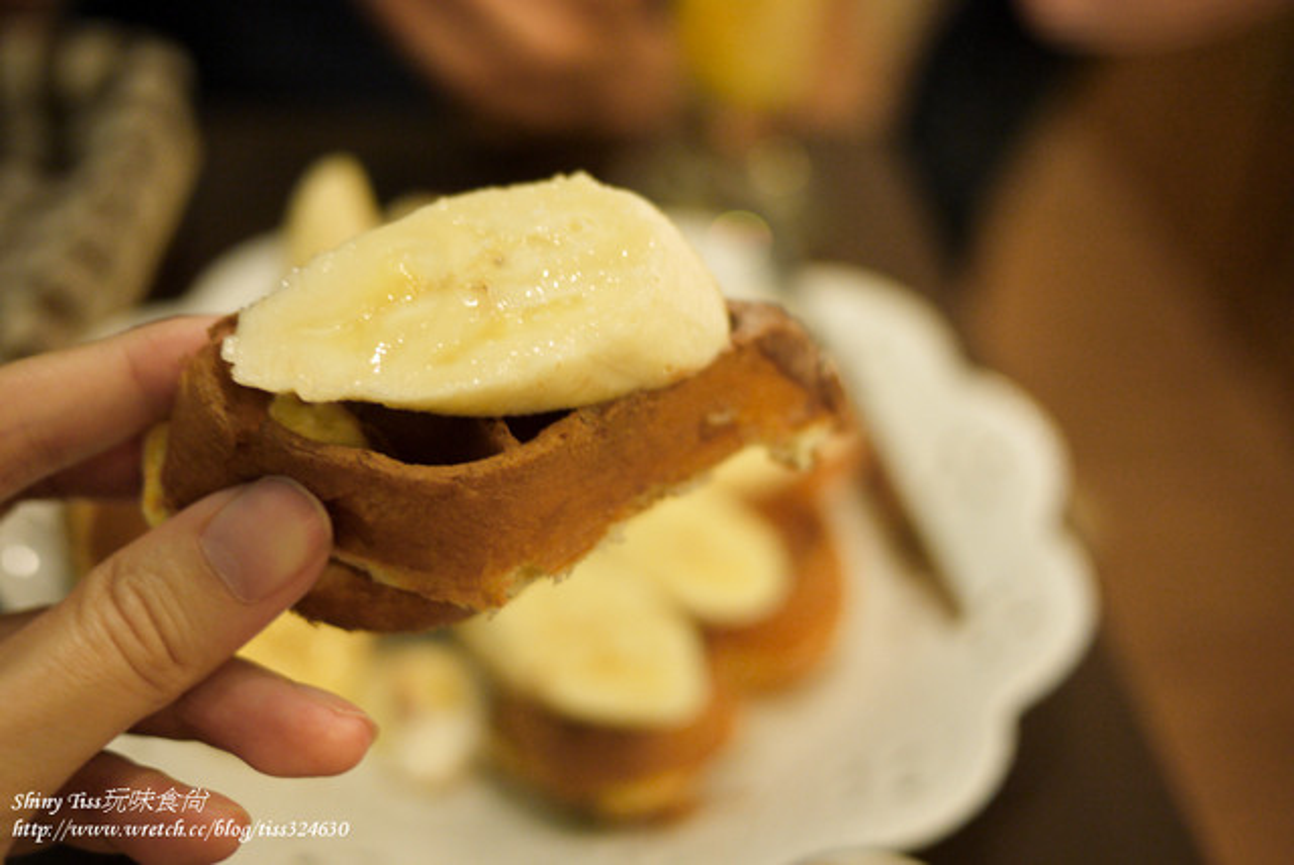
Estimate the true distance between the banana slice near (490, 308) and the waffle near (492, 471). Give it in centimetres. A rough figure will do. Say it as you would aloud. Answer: two centimetres
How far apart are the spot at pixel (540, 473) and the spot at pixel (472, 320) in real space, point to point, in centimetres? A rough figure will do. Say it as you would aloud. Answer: two centimetres
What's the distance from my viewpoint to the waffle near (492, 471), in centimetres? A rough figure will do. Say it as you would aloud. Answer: seventeen centimetres
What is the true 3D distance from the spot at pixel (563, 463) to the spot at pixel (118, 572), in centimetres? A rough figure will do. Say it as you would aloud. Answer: five centimetres
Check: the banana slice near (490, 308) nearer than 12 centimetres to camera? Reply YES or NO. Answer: NO
